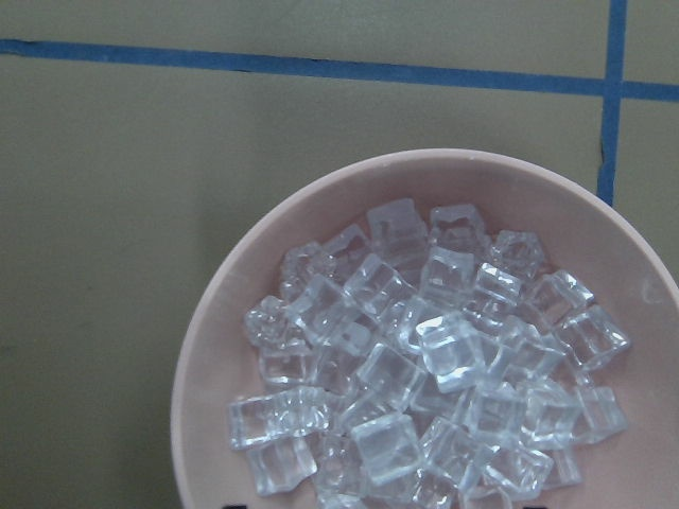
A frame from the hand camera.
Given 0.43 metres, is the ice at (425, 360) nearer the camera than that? yes
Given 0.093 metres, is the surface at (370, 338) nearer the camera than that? no
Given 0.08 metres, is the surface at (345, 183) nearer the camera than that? no
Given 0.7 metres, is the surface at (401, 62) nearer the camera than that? yes
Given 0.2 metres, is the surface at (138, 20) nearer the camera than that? no
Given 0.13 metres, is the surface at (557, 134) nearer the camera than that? no
